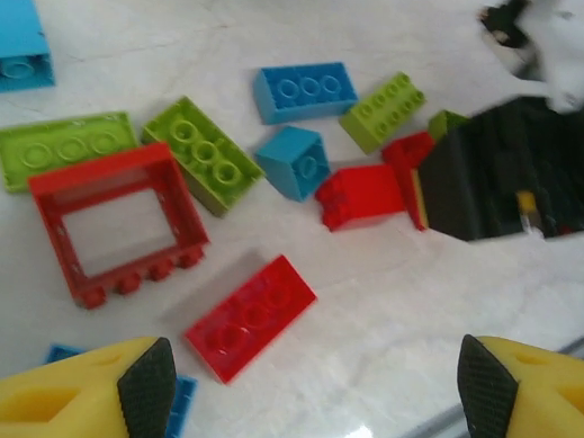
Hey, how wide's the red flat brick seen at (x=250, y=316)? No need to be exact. 30 mm
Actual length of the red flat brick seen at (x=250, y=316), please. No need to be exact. 64 mm
